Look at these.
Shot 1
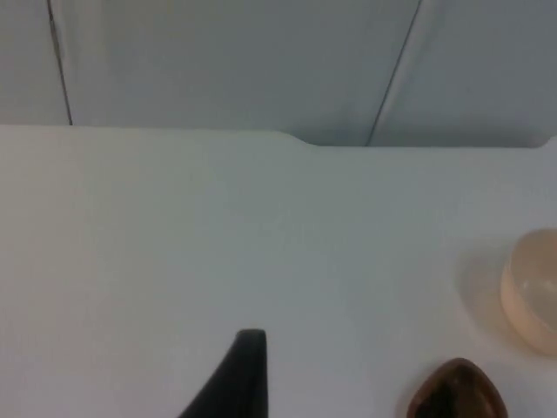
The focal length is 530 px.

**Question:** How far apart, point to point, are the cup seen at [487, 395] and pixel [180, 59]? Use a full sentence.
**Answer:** distance from the cup seen at [487, 395] to pixel [180, 59] is roughly 18.4 inches

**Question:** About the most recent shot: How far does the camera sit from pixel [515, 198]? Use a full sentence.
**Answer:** The distance between the camera and pixel [515, 198] comes out to 27.5 inches.

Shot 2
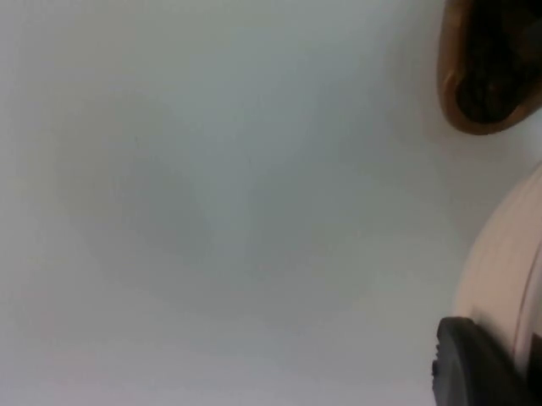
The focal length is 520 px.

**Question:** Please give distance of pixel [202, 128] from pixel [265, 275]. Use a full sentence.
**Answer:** Between pixel [202, 128] and pixel [265, 275], the distance is 3.0 inches.

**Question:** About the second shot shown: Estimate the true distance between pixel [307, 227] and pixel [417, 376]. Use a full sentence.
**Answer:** The direct distance between pixel [307, 227] and pixel [417, 376] works out to 3.4 inches.

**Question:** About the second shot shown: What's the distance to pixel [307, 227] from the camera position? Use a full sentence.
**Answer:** The estimated depth of pixel [307, 227] from the camera is 9.8 inches.

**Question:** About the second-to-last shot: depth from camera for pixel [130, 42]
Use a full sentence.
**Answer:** In camera coordinates, pixel [130, 42] has a depth of 22.6 inches.

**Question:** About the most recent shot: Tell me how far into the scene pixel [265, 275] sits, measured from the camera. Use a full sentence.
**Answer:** Pixel [265, 275] lies at roughly 9.7 inches from the camera.

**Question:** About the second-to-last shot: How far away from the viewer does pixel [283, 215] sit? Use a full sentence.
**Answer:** Seen from the camera, pixel [283, 215] lies at a depth of 24.4 inches.

